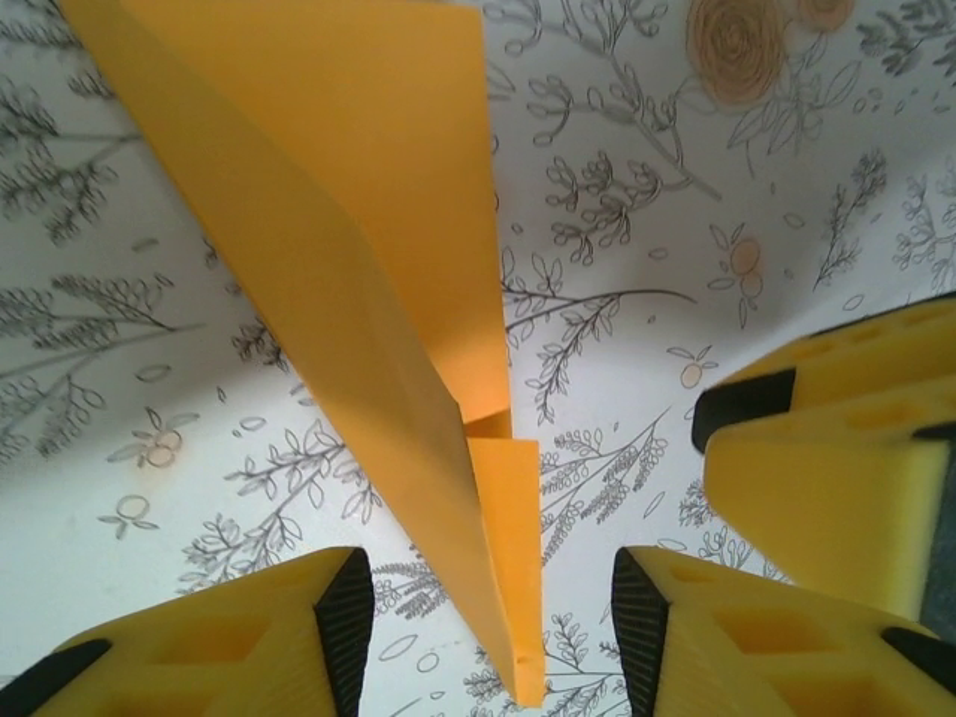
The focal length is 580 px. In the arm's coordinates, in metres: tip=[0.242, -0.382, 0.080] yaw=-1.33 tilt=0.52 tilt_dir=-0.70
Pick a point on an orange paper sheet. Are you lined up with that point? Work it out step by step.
Orange paper sheet: pixel (317, 130)
Spot straight below the gripper: (406, 479)
Offset right in the picture: about -0.014 m
Offset up in the picture: about 0.081 m
Picture right, in the arm's axes = (cos(yaw), sin(yaw)) = (cos(-1.33), sin(-1.33)) = (0.238, -0.971)
Picture up, in the arm's axes = (-sin(yaw), cos(yaw)) = (0.971, 0.238)
Move = offset right * picture right + offset up * picture up = -0.014 * (0.238, -0.971) + 0.081 * (0.971, 0.238) = (0.075, 0.033) m
Goal = tip + move = (0.242, -0.382) + (0.075, 0.033) = (0.317, -0.349) m
Length of the move = sqrt(0.075^2 + 0.033^2) = 0.082 m
Lined up (within 0.02 m)? 0.082 >= 0.02, so no
